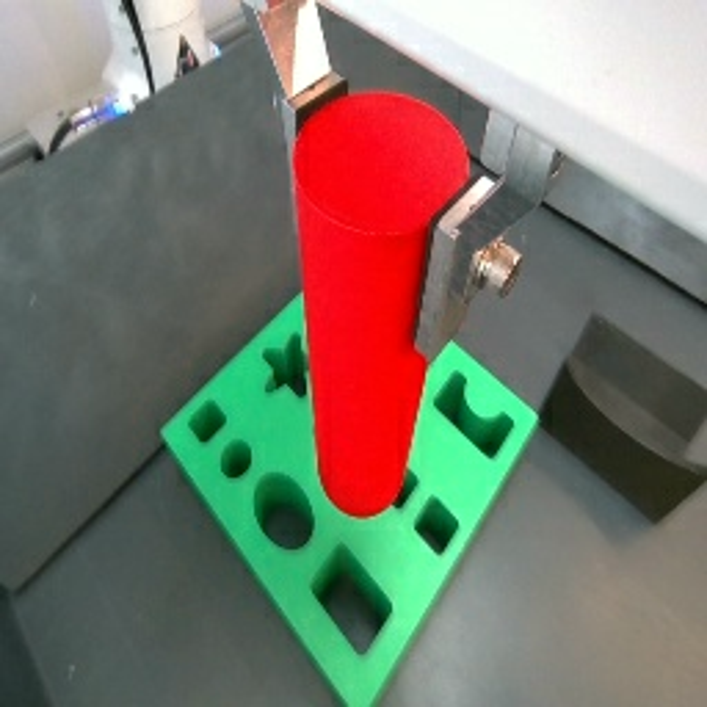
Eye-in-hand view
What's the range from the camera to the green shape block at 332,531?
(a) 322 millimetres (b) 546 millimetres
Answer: a
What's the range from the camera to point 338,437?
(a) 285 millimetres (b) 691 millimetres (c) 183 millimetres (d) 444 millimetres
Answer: c
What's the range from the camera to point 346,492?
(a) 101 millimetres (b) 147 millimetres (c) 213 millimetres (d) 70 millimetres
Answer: c
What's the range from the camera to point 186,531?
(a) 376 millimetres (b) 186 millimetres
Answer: a
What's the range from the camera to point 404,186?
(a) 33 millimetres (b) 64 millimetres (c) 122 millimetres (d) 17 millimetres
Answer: c
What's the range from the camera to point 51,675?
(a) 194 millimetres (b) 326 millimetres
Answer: b
